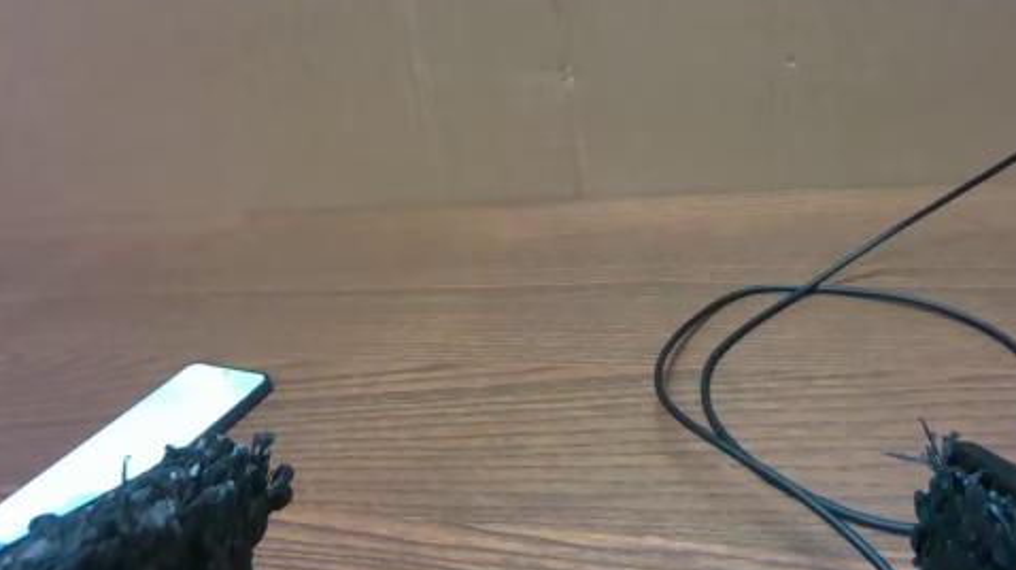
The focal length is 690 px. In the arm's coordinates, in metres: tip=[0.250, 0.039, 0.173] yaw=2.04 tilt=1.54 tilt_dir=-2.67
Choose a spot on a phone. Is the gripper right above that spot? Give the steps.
Phone: pixel (109, 460)
Spot straight below the gripper: below the image
Error right in the image ≈ -0.303 m
Error up in the image ≈ 0.213 m
Image right, in the arm's axes = (cos(yaw), sin(yaw)) = (cos(2.04), sin(2.04)) = (-0.452, 0.892)
Image up, in the arm's axes = (-sin(yaw), cos(yaw)) = (-0.892, -0.452)
Move = error right * image right + error up * image up = -0.303 * (-0.452, 0.892) + 0.213 * (-0.892, -0.452) = (-0.053, -0.367) m
Target = tip + move = (0.250, 0.039) + (-0.053, -0.367) = (0.197, -0.328) m
Distance to move = sqrt((-0.053)^2 + (-0.367)^2) = 0.371 m
Lined up (within 0.02 m)? 0.371 >= 0.02, so no
